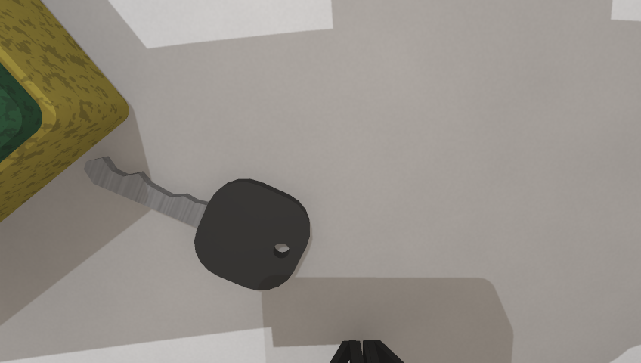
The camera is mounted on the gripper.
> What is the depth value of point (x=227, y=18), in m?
Its depth is about 0.079 meters.
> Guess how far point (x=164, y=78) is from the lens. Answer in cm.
Point (x=164, y=78) sits about 8.1 centimeters away.
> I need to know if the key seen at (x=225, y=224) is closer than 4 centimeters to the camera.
no
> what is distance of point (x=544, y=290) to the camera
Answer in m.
Roughly 0.096 meters.
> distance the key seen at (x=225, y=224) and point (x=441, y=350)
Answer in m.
It's about 0.069 meters.
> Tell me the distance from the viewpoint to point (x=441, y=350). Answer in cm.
The camera is 10.0 centimeters from point (x=441, y=350).
